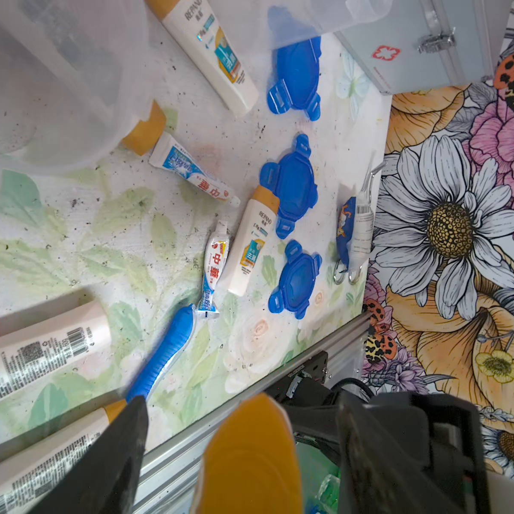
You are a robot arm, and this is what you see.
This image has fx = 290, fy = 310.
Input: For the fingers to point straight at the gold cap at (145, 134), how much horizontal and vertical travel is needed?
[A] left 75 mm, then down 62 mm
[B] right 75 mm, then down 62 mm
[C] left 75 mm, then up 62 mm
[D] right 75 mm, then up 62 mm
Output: C
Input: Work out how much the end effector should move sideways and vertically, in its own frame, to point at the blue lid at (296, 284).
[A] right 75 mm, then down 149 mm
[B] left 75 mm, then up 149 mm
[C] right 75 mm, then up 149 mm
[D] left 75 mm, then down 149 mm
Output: A
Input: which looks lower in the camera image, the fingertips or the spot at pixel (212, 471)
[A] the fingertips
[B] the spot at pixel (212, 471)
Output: B
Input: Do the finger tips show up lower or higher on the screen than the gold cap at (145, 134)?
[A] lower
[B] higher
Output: A
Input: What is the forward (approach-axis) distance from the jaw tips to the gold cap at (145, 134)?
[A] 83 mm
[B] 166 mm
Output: B
